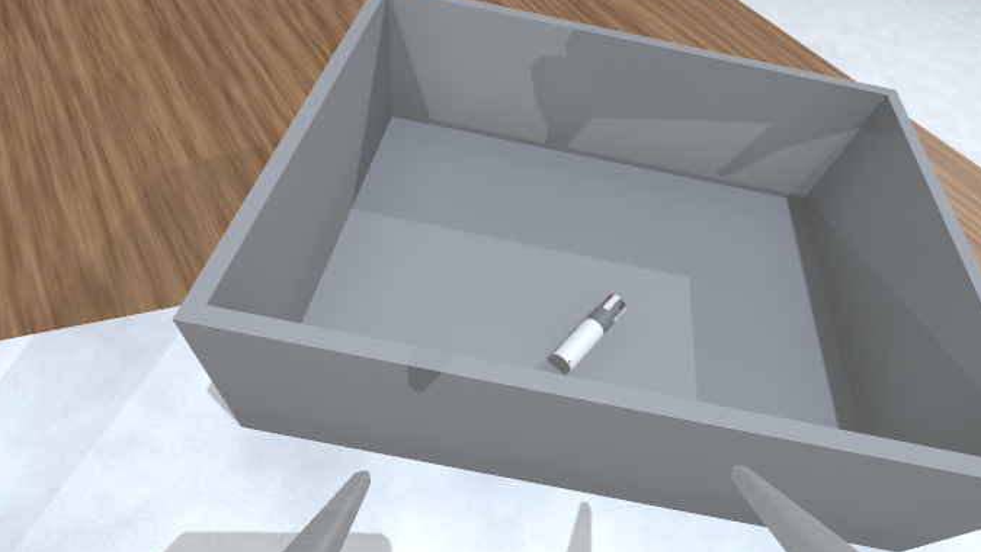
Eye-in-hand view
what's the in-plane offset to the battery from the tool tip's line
right: 24 mm; up: 9 mm
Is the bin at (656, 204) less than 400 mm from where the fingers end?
yes
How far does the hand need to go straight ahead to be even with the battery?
around 109 mm
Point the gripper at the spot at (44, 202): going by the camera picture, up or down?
up
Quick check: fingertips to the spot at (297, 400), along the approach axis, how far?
around 49 mm
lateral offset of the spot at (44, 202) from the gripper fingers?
left: 224 mm
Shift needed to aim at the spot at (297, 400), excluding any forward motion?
left: 79 mm; up: 1 mm
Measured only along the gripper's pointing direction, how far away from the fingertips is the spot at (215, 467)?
around 65 mm
